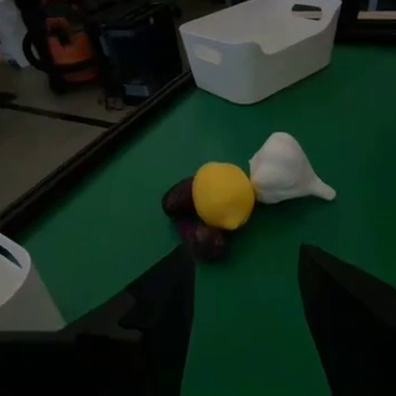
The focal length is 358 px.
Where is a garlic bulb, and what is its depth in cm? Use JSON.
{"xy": [287, 174], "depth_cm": 28.7}
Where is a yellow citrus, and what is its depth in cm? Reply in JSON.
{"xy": [223, 195], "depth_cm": 27.6}
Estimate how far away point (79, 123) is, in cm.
229.2
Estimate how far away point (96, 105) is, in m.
2.47
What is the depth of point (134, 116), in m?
0.45
